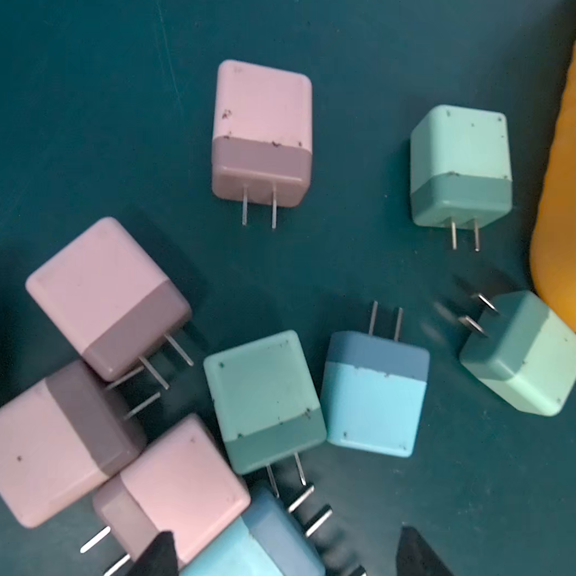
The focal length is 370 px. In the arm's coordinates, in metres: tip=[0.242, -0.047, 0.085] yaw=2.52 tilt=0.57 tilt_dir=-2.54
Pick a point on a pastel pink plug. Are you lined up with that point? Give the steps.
Pastel pink plug: pixel (178, 482)
Where the gripper would land: (260, 463)
Offset right in the picture ~ -0.031 m
Offset up in the picture ~ -0.004 m
Picture right, in the arm's axes = (cos(yaw), sin(yaw)) = (cos(2.52), sin(2.52)) = (-0.813, 0.582)
Picture up, in the arm's axes = (-sin(yaw), cos(yaw)) = (-0.582, -0.813)
Move = offset right * picture right + offset up * picture up = -0.031 * (-0.813, 0.582) + (-0.004) * (-0.582, -0.813) = (0.028, -0.015) m
Goal = tip + move = (0.242, -0.047) + (0.028, -0.015) = (0.270, -0.062) m
Length of the move = sqrt(0.028**2 + (-0.015)**2) = 0.032 m
Lined up (within 0.02 m)? 0.032 >= 0.02, so no
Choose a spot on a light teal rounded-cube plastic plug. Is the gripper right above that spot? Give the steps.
Light teal rounded-cube plastic plug: pixel (251, 562)
Where the gripper would land: (260, 463)
Offset right in the picture ~ -0.003 m
Offset up in the picture ~ -0.034 m
Picture right, in the arm's axes = (cos(yaw), sin(yaw)) = (cos(2.52), sin(2.52)) = (-0.813, 0.582)
Picture up, in the arm's axes = (-sin(yaw), cos(yaw)) = (-0.582, -0.813)
Move = offset right * picture right + offset up * picture up = -0.003 * (-0.813, 0.582) + (-0.034) * (-0.582, -0.813) = (0.022, 0.026) m
Goal = tip + move = (0.242, -0.047) + (0.022, 0.026) = (0.264, -0.021) m
Length of the move = sqrt(0.022**2 + 0.026**2) = 0.034 m
Lined up (within 0.02 m)? 0.034 >= 0.02, so no
